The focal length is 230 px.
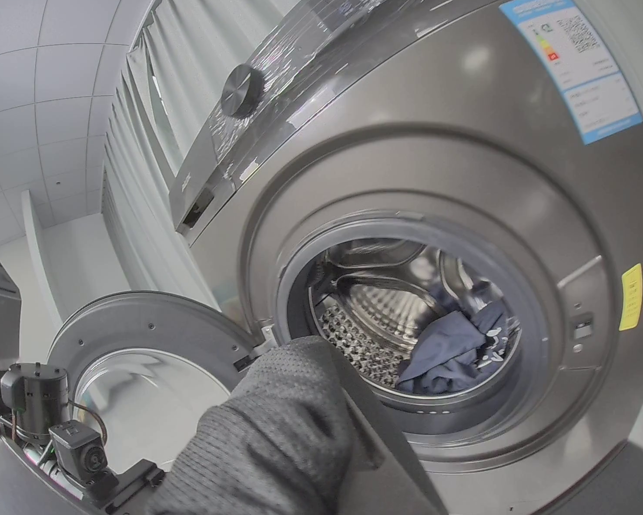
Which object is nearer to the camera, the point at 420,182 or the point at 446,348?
the point at 420,182

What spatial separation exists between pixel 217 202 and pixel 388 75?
0.248 m

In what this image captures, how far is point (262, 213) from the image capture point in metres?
0.261

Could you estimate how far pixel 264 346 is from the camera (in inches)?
13.11

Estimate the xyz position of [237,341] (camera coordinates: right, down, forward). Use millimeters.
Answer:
(-124, 124, 310)

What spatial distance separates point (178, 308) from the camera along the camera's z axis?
0.286 metres

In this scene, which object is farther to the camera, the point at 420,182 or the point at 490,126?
the point at 420,182

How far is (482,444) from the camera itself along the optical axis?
18.8cm

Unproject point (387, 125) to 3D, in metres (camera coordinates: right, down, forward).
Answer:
(0.049, -0.098, 0.152)

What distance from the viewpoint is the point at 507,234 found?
0.137 meters

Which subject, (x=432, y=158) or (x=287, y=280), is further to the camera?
(x=287, y=280)

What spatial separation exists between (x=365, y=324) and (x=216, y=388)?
1.332 ft

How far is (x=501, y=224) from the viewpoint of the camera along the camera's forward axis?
13.8 centimetres

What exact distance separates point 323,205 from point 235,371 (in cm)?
27.1

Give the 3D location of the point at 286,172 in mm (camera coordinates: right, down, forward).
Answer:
(-35, -85, 216)

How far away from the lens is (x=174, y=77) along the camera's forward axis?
3.142ft

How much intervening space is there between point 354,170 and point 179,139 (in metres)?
1.359

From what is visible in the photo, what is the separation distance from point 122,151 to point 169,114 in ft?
3.739

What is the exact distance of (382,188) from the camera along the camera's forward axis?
182 millimetres

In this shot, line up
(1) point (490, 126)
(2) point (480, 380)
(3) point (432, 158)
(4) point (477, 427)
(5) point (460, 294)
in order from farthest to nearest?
(5) point (460, 294) > (2) point (480, 380) > (4) point (477, 427) > (3) point (432, 158) > (1) point (490, 126)

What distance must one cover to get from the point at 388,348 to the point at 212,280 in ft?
1.492

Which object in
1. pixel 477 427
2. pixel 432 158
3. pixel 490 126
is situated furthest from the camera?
pixel 477 427

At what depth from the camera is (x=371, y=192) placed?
189 mm
